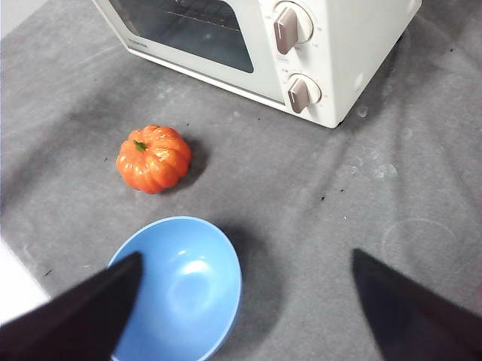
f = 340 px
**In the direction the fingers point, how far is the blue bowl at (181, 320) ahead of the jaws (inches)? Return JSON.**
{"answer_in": 6.0}

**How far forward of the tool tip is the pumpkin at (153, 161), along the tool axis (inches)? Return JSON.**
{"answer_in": 10.0}

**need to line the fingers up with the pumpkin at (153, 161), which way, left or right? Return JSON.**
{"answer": "left"}

